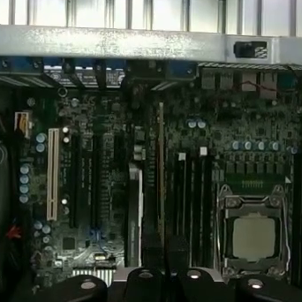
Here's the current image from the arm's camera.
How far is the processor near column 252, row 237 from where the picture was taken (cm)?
about 34.5 cm
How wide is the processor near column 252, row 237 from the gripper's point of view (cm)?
about 4.5 cm
